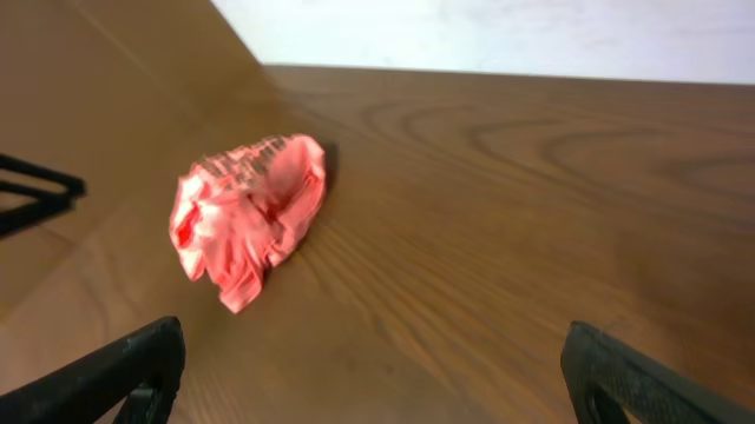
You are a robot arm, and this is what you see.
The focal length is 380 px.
[request] Does the pink cloth at (250, 193) appear on the left or right relative to the tool tip?
[reply] left
[request] if the hand moves 230 mm straight ahead, does it still fall short of the pink cloth at (250, 193)
[reply] yes
